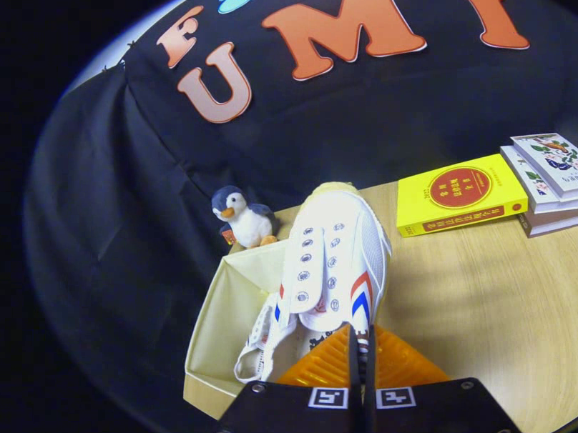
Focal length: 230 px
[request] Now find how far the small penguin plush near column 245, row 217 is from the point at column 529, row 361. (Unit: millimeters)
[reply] About 701 millimeters, straight-line.
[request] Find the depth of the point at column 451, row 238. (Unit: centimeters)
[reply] Depth: 35.6 centimeters.
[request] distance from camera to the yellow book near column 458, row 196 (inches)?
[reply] Close to 14.0 inches.
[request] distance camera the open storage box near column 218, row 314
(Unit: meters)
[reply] Roughly 0.370 meters from the viewpoint.
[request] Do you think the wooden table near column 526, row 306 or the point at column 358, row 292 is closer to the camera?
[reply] The point at column 358, row 292, I think.
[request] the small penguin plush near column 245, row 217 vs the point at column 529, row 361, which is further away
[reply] The small penguin plush near column 245, row 217, by depth.
